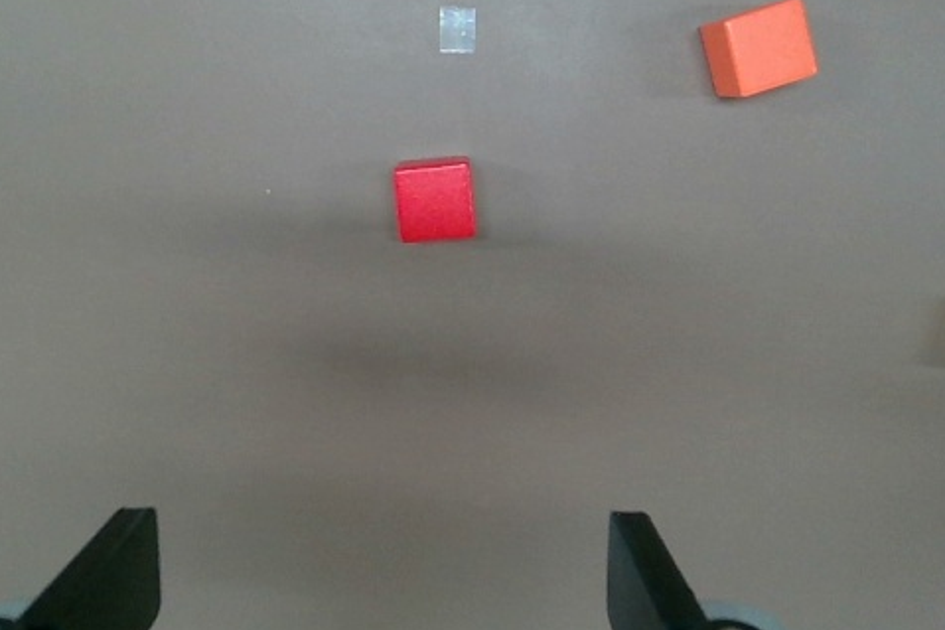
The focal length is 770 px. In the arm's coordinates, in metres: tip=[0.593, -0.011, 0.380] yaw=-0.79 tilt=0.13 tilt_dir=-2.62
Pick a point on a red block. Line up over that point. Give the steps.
Red block: pixel (435, 186)
Going straight down, the gripper lands at: (435, 224)
Error right in the image ≈ 0.000 m
Error up in the image ≈ 0.024 m
Image right, in the arm's axes = (cos(yaw), sin(yaw)) = (cos(-0.79), sin(-0.79)) = (0.704, -0.710)
Image up, in the arm's axes = (-sin(yaw), cos(yaw)) = (0.710, 0.704)
Move = error right · image right + error up · image up = 0.000 · (0.704, -0.710) + 0.024 · (0.710, 0.704) = (0.017, 0.017) m
New position = tip + move = (0.593, -0.011) + (0.017, 0.017) = (0.610, 0.006) m
Length of the move = √(0.017² + 0.017²) = 0.024 m
Lined up before moving (within 0.02 m)? 0.024 ≥ 0.02, so no
